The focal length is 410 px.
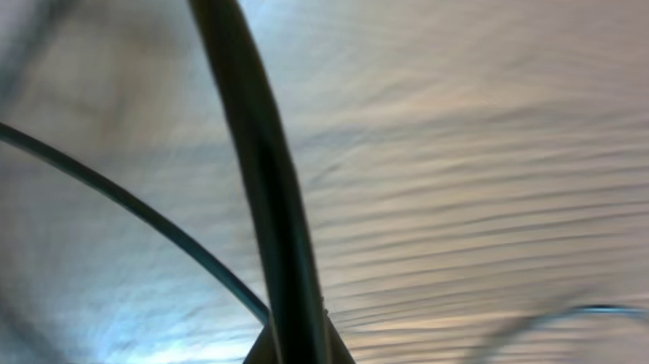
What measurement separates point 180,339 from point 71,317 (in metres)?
0.044

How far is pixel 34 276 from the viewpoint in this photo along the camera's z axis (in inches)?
5.69

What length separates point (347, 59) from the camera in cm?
16.3

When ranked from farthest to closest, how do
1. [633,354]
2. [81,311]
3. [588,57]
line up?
[633,354]
[588,57]
[81,311]

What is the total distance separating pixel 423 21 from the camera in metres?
0.169

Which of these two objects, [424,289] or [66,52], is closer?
[66,52]

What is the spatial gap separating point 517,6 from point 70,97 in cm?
18.4

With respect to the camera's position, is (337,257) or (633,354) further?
(633,354)

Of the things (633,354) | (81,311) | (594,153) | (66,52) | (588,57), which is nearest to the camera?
(66,52)

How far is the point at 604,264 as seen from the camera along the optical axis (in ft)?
0.839

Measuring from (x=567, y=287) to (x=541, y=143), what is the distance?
10.0 cm

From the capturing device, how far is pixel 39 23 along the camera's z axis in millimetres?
125

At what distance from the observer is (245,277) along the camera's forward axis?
174 mm

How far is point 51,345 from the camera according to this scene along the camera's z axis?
6.05 inches

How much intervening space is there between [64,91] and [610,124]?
25.7 cm

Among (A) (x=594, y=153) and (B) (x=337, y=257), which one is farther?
(A) (x=594, y=153)

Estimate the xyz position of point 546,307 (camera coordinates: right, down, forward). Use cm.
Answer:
(13.4, 7.6, 24.8)

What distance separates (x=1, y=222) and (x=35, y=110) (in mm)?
42

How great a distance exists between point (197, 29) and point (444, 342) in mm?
201

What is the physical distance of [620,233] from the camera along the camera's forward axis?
0.252 m

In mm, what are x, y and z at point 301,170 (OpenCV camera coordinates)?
(-10, -5, 169)

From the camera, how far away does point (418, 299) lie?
212 millimetres

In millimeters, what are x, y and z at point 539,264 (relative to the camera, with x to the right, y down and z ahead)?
(123, 48, 235)
